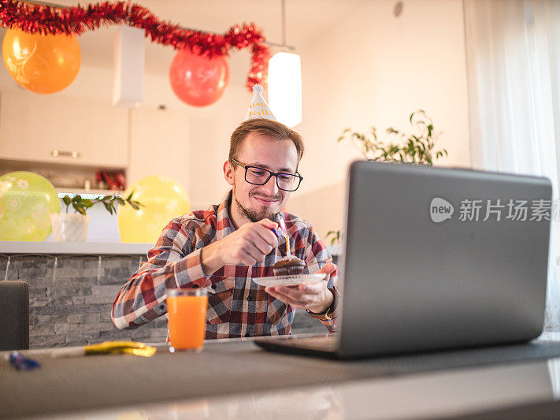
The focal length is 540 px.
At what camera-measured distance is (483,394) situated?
50 cm

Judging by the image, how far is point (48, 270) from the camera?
2.09 metres

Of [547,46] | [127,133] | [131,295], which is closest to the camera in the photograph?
[131,295]

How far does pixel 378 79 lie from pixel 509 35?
4.11ft

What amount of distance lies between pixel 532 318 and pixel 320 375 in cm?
44

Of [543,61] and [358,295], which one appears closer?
[358,295]

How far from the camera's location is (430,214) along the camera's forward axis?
716 mm

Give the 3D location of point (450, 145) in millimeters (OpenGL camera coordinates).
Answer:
(998, 377, -3117)

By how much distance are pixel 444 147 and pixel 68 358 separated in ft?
9.15

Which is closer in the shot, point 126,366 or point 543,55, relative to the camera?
point 126,366

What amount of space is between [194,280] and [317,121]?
3591 mm

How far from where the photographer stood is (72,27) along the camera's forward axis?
111 inches

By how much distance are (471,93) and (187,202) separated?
1.59 meters

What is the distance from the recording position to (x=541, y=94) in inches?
95.7

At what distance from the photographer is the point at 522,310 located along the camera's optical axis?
2.75ft

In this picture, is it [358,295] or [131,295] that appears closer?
[358,295]

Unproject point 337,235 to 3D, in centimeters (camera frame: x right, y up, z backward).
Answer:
(40, -18, -377)

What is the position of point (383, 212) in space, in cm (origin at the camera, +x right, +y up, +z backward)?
(13, 0, -68)

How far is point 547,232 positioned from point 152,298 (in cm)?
81

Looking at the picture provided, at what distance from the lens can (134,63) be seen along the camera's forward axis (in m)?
2.95

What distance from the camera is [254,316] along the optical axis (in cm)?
142

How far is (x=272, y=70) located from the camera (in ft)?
9.66

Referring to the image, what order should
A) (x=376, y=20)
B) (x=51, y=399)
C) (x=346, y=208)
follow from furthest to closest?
(x=376, y=20) → (x=346, y=208) → (x=51, y=399)
